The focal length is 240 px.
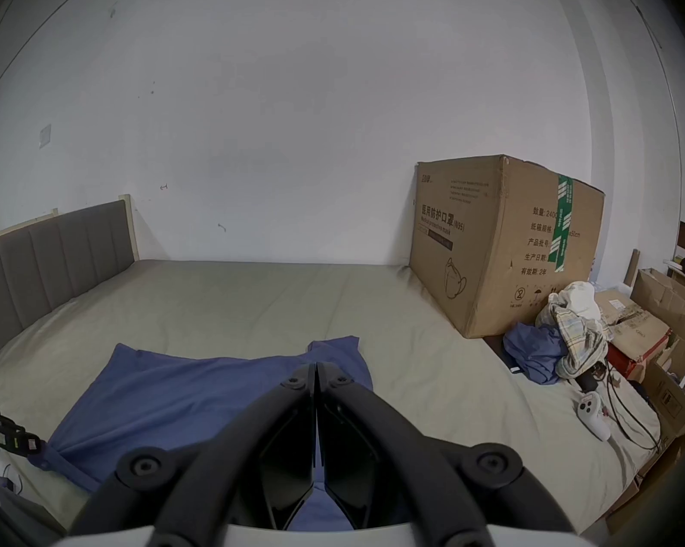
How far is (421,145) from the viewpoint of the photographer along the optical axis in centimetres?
100.3

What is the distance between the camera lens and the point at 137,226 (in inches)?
40.87

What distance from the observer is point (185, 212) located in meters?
1.04

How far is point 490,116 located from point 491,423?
1314 millimetres

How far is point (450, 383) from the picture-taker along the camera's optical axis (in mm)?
480

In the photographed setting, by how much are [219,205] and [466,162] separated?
3.476ft

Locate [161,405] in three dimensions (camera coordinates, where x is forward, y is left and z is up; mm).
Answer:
(340, 341, -264)

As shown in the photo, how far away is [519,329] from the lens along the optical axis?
57.2cm

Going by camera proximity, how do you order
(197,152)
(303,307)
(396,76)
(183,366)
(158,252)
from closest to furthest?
(183,366) → (303,307) → (396,76) → (197,152) → (158,252)

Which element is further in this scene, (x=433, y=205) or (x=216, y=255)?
(x=216, y=255)

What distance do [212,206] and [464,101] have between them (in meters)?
1.36

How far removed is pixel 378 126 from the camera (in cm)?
96.4

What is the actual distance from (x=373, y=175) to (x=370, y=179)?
2.7 cm

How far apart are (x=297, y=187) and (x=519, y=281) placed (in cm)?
94.1

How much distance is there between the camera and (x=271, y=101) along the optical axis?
0.89 metres

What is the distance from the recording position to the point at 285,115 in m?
0.92

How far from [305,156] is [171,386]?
3.267 feet

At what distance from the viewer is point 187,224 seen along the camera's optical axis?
1.07 meters

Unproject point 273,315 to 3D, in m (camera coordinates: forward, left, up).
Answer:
(0.704, 0.203, -0.128)

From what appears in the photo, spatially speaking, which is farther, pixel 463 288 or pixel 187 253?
pixel 187 253

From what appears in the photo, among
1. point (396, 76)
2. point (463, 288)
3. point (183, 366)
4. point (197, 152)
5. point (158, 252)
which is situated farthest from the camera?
point (158, 252)

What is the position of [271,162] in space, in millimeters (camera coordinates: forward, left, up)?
(996, 314, 503)

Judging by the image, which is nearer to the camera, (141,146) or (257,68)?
(257,68)
